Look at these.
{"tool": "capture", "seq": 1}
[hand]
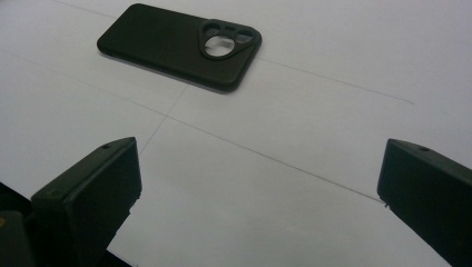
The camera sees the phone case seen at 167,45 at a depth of 243 mm.
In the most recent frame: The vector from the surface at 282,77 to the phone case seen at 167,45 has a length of 119 mm.
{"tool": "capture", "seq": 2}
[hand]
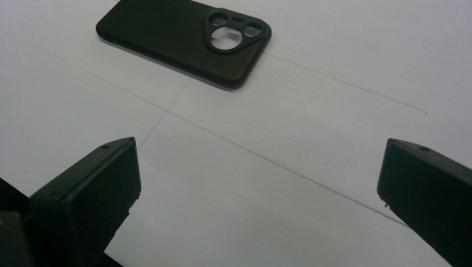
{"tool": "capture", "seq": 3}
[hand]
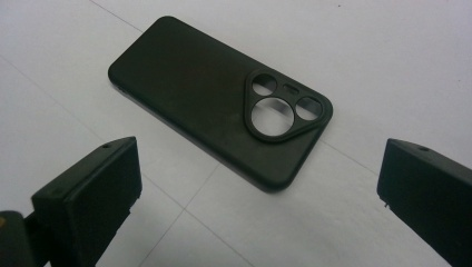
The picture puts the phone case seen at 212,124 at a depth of 169 mm.
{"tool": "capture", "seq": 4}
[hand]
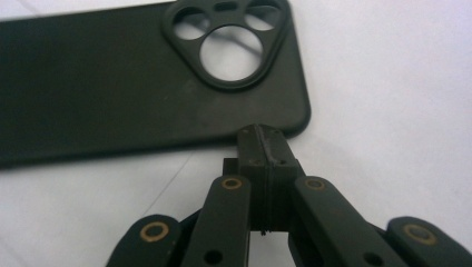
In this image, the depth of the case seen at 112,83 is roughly 116 mm.
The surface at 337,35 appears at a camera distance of 128 mm.
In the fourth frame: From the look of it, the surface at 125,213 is 111 mm from the camera.
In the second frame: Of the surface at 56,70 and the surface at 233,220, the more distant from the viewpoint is the surface at 56,70.
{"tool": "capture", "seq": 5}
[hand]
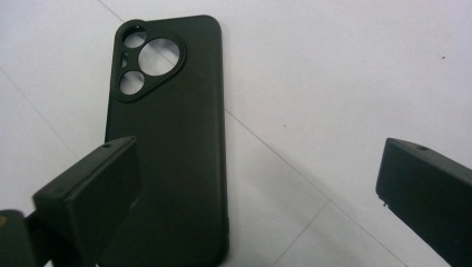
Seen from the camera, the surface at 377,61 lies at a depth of 161 mm.
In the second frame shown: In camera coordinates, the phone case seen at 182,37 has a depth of 226 mm.
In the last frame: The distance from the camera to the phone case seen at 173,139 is 150 mm.
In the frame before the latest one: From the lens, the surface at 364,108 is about 119 mm away.
